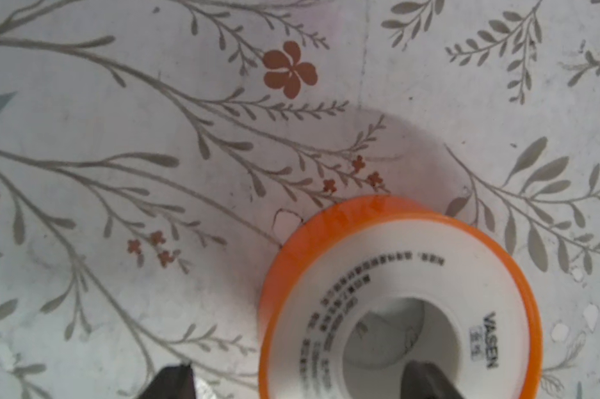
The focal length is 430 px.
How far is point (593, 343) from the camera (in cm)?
13.6
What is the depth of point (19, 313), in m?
0.113
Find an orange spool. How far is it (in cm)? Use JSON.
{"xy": [375, 248], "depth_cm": 10.2}
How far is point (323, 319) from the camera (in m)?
0.102
